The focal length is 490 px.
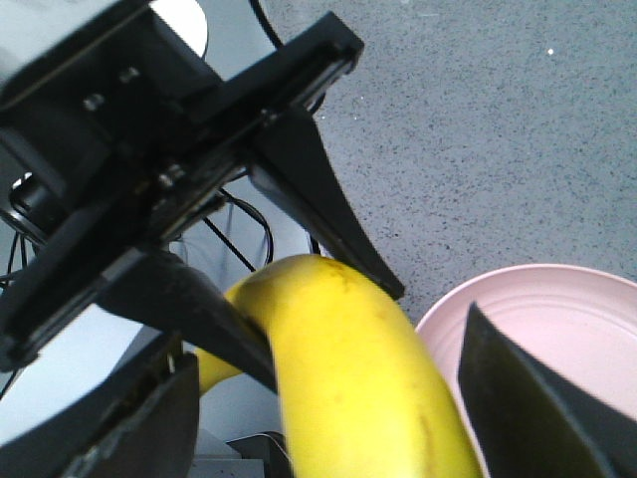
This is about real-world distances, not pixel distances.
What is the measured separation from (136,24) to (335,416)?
0.121 meters

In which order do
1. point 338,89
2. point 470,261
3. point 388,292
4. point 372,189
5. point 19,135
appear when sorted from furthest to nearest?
1. point 338,89
2. point 372,189
3. point 470,261
4. point 388,292
5. point 19,135

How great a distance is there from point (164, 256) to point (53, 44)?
63 millimetres

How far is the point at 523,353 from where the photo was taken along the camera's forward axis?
0.096m

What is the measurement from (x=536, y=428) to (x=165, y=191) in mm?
114

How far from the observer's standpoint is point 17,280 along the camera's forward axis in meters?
0.150

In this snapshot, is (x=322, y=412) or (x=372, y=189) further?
(x=372, y=189)

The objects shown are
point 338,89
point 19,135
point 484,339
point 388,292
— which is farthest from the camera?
point 338,89

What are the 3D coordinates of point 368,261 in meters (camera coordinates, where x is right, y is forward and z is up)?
(0.018, 0.166, -0.011)

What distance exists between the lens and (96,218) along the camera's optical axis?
0.479ft

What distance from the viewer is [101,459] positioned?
0.071m

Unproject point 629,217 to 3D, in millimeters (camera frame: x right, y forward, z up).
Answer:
(236, 371, 8)

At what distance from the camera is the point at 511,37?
0.518 meters

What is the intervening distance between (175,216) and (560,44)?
47.7cm

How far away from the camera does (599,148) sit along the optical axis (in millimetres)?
414

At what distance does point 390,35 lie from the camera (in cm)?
55.8

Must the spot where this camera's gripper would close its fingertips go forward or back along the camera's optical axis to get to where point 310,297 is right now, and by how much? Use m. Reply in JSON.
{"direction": "forward", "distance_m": 0.027}

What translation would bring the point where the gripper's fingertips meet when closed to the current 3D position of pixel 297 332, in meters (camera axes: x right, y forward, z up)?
(-0.008, 0.017, 0.004)

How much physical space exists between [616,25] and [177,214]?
522 millimetres

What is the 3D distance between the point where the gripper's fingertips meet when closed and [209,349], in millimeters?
51

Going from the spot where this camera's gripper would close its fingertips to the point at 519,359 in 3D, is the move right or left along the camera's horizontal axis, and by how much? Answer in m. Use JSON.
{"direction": "right", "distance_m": 0.035}

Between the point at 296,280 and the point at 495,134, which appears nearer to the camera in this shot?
the point at 296,280

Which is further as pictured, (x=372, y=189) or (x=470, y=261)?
(x=372, y=189)

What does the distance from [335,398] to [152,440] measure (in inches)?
1.43

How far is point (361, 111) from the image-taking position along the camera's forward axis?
494 millimetres

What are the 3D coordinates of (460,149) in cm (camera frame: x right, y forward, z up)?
(13.0, 44.1, 7.0)

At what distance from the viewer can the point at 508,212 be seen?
39.3 centimetres
